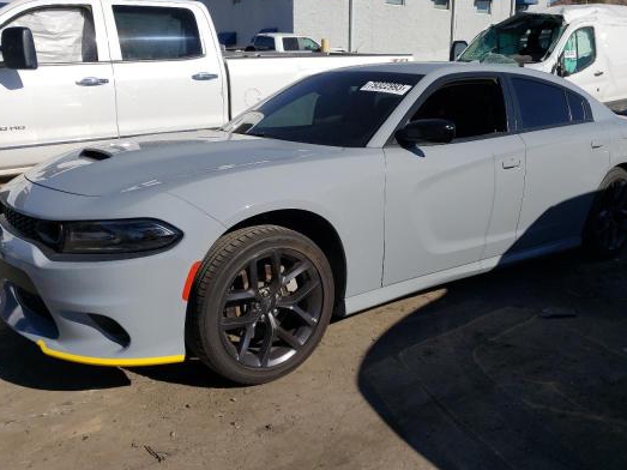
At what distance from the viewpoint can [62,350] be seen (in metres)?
2.98

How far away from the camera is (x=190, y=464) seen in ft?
8.93

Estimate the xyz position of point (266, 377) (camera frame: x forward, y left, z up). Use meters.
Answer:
(3.28, 0.23, -0.70)

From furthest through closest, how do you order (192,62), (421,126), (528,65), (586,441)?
(528,65), (192,62), (421,126), (586,441)

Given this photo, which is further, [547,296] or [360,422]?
[547,296]

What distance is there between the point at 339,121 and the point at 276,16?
22.3 m

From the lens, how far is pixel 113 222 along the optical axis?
288cm

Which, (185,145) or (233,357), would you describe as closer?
(233,357)

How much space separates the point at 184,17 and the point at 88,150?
3.51 meters

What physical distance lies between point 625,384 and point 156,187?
2533 millimetres

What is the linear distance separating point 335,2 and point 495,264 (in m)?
22.4

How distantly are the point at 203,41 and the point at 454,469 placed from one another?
5351mm

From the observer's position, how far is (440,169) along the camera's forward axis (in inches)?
149

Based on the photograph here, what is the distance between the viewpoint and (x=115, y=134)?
20.5 feet

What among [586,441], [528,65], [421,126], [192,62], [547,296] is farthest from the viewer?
[528,65]

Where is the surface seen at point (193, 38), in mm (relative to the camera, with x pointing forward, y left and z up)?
(6766, 1236, 2024)

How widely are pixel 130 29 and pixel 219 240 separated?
4129 mm

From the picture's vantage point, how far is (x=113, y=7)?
6.30 m

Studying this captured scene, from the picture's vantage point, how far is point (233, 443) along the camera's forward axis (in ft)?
9.39

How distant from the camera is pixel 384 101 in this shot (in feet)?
12.9

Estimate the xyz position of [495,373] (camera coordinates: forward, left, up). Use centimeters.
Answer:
(343, -96, -73)

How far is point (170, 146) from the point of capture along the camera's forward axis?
3757mm

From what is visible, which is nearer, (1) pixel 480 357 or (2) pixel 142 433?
(2) pixel 142 433
